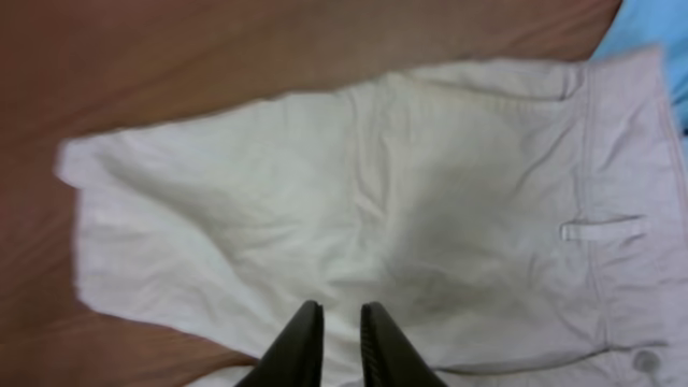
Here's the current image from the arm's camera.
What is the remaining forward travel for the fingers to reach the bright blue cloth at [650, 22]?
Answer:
8.6 in.
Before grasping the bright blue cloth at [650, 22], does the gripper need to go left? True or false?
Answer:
False.
